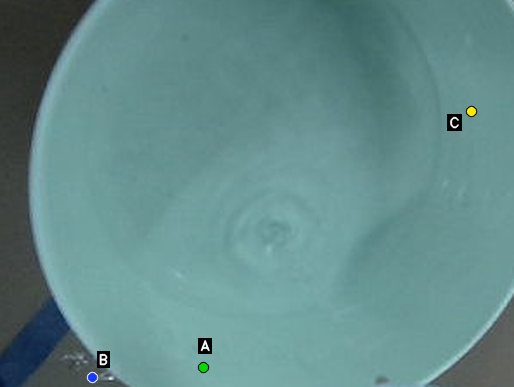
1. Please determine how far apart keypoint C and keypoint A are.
94mm.
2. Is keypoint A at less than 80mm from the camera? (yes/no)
No.
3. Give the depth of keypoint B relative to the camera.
226mm.
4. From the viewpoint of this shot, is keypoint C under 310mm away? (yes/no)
Yes.
